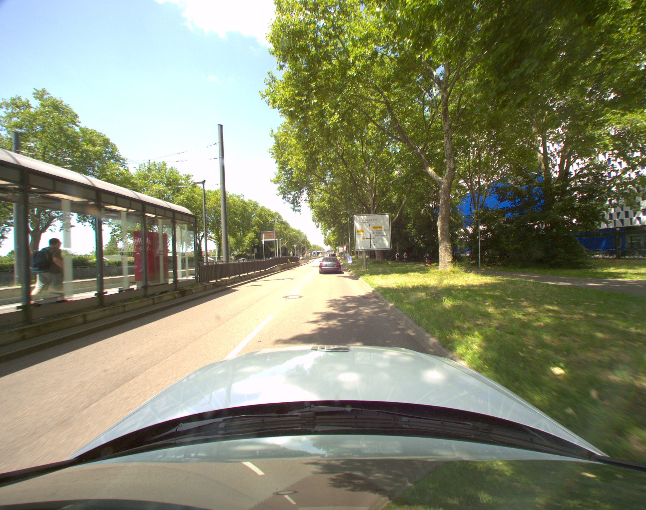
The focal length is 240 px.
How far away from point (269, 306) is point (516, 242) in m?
23.5

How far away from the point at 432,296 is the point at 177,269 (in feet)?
28.2

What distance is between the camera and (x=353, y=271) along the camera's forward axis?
2050 centimetres

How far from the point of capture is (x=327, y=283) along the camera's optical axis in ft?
44.8

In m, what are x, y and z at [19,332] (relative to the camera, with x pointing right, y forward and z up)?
(-5.26, 4.13, -1.34)

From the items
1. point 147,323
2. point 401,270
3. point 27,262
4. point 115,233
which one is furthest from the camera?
point 115,233

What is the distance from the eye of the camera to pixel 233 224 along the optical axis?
184 feet

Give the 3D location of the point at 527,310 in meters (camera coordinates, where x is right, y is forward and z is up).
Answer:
(4.06, 4.90, -1.15)

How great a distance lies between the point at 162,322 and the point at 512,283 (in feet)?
38.9

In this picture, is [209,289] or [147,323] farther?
[209,289]

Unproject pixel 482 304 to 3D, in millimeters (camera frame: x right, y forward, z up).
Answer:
(3641, 5673, -1173)

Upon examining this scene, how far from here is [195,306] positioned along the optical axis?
25.0 ft

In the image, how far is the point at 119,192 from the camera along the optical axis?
6.68 m

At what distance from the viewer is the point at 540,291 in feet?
22.4

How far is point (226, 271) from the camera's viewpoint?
1269 centimetres

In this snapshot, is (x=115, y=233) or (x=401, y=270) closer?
(x=401, y=270)

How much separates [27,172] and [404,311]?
8.09 m

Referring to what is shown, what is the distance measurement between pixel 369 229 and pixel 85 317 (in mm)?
19304

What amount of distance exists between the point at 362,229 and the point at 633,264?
19.9 m

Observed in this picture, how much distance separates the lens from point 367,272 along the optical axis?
17.4 meters

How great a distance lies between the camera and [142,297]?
708 centimetres

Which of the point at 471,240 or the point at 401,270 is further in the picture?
the point at 471,240

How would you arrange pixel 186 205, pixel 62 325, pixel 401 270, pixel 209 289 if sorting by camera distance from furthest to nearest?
pixel 186 205 > pixel 401 270 > pixel 209 289 > pixel 62 325
